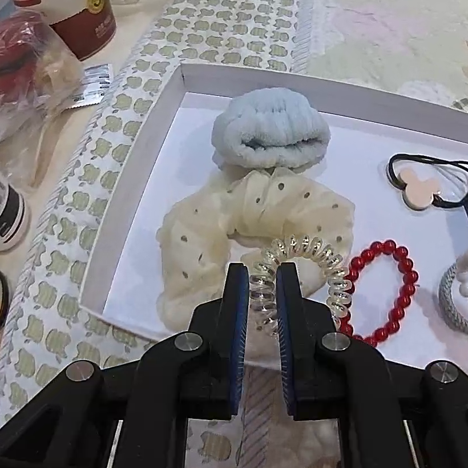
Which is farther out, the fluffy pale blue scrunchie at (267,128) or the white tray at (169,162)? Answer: The white tray
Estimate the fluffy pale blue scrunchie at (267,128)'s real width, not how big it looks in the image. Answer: 8.2 cm
